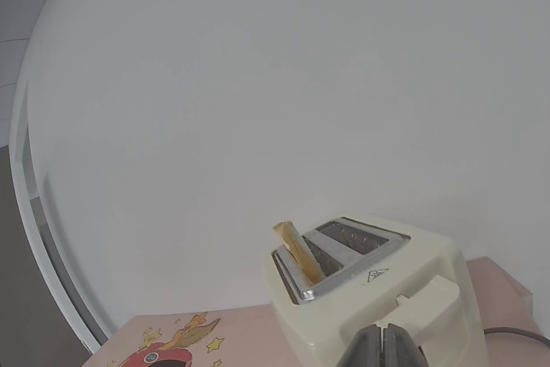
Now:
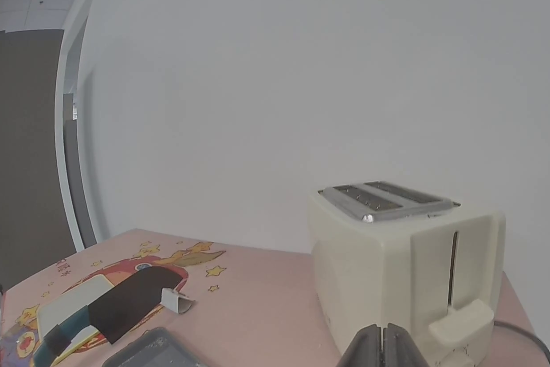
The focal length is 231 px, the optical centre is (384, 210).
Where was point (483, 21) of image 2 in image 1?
[393, 7]
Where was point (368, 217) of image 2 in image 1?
[308, 294]
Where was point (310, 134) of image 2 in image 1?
[255, 185]
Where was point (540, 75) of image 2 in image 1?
[473, 45]
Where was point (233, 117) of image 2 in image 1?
[180, 189]
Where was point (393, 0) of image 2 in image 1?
[292, 18]
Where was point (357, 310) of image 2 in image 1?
out of view
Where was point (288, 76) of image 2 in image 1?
[216, 132]
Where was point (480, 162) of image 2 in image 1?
[435, 159]
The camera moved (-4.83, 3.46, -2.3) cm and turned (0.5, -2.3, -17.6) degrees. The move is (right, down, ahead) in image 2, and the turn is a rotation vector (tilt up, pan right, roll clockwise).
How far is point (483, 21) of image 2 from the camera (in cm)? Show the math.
Match in image 1: (393, 7)
Lens distortion: too large to triangulate
Estimated depth ~ 28.3 cm
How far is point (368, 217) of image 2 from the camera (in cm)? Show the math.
Match in image 1: (308, 294)
Lens distortion: too large to triangulate
Estimated depth ~ 17.0 cm
